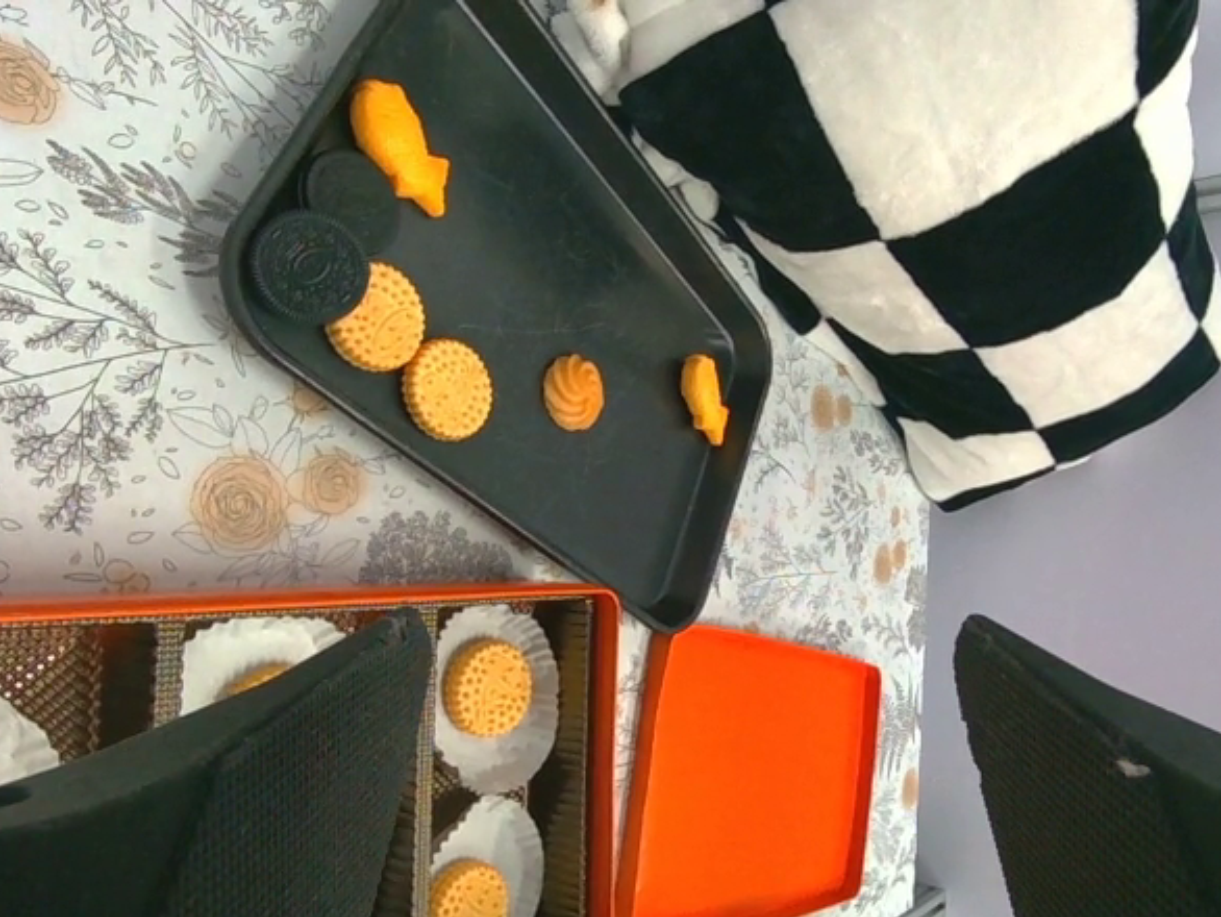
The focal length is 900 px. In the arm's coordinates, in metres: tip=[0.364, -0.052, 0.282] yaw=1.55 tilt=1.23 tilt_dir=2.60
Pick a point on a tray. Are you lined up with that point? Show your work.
Tray: pixel (530, 230)
Where the gripper would land if lowered vertically: (129, 603)
Offset right in the picture ≈ 0.207 m
Offset up in the picture ≈ 0.197 m
Picture right, in the arm's axes = (cos(yaw), sin(yaw)) = (cos(1.55), sin(1.55)) = (0.021, 1.000)
Picture up, in the arm's axes = (-sin(yaw), cos(yaw)) = (-1.000, 0.021)
Move = offset right * picture right + offset up * picture up = 0.207 * (0.021, 1.000) + 0.197 * (-1.000, 0.021) = (-0.193, 0.211) m
Goal = tip + move = (0.364, -0.052) + (-0.193, 0.211) = (0.171, 0.159) m
Length of the move = sqrt((-0.193)^2 + 0.211^2) = 0.286 m
Lined up (within 0.02 m)? 0.286 >= 0.02, so no
